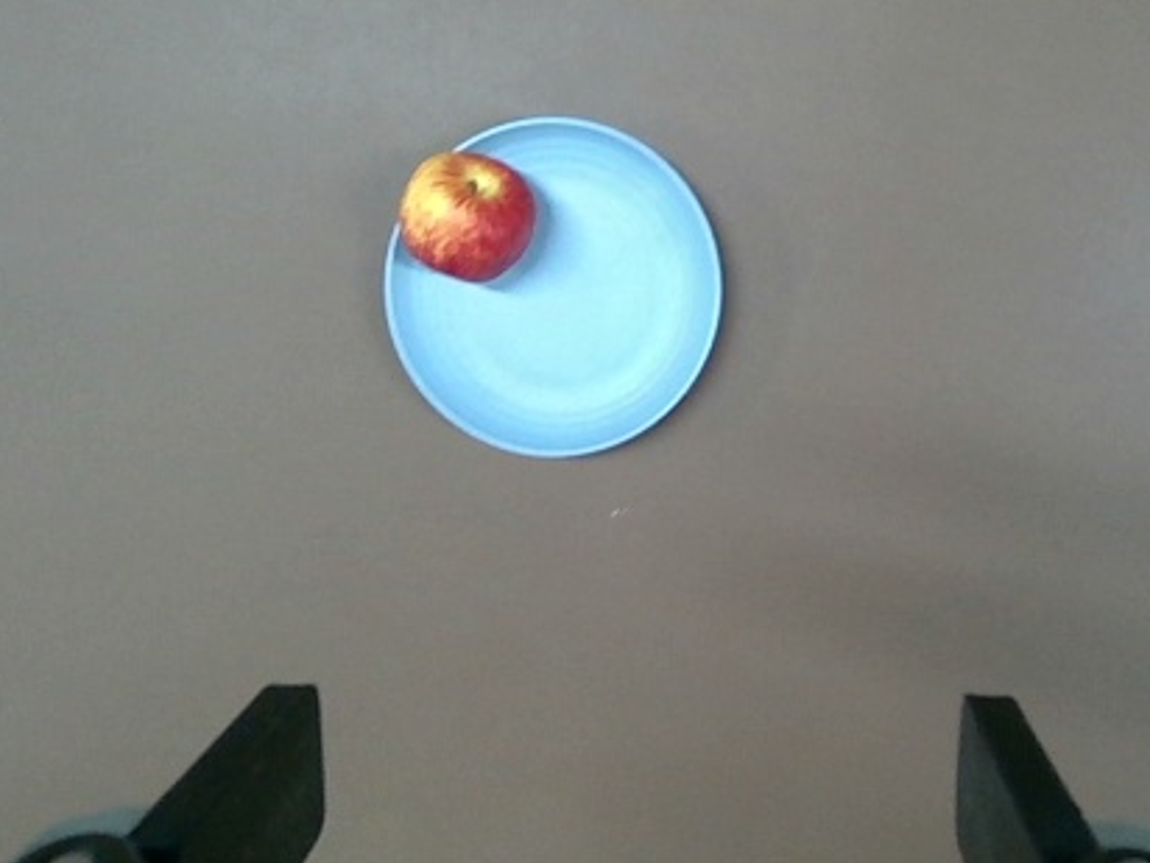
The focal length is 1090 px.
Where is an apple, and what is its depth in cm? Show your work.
Position in the image: (467, 213)
Edges: (403, 194), (532, 237)
Apparent size = √((532 - 403)² + (237 - 194)²) = 136 px
Real size ≈ 7.4 cm
Depth = focal length × real size / apparent size = 1090 × 7.4 / 136 = 59.3 cm
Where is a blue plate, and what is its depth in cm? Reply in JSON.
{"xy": [604, 339], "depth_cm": 66.3}
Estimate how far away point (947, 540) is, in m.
0.672
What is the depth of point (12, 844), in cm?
71.2
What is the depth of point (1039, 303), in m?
0.659
